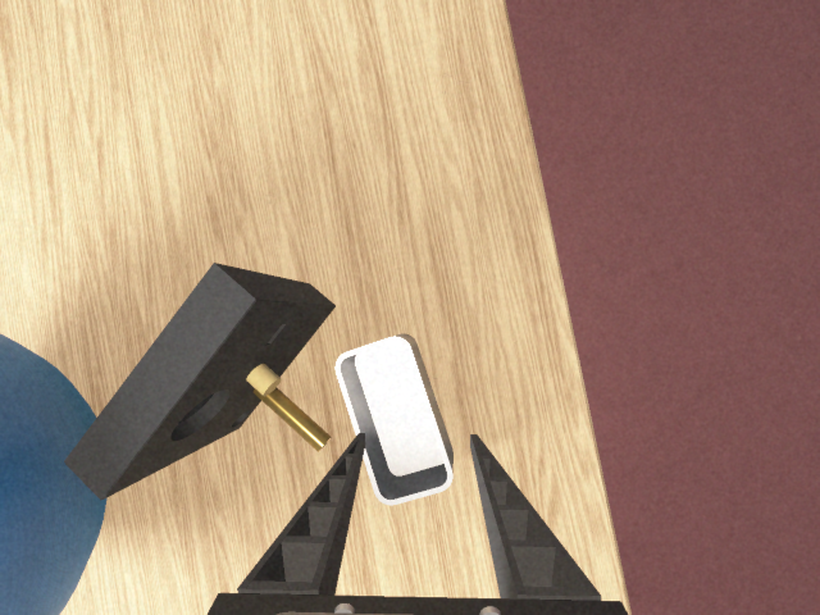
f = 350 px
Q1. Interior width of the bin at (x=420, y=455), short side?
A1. 1.5 inches

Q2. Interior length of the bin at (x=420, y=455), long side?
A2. 3.1 inches

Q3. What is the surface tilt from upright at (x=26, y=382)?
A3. 15°

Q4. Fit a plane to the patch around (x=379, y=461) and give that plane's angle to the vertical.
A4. 1°

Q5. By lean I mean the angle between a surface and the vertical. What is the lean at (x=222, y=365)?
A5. 0°

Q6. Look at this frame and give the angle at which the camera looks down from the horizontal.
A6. 82°

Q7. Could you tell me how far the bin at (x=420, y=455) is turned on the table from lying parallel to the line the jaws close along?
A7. 71°

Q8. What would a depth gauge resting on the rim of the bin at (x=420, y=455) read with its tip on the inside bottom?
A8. 1.1 inches

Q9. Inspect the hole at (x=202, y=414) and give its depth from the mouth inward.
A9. 0.3 inches

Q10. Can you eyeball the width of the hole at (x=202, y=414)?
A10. 1.2 inches

